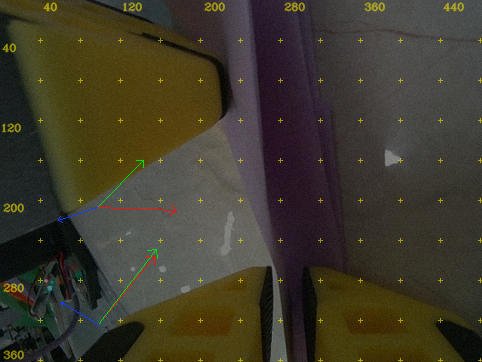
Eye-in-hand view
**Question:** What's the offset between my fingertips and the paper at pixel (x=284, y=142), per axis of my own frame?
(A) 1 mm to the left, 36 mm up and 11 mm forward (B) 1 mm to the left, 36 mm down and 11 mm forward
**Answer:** (A) 1 mm to the left, 36 mm up and 11 mm forward

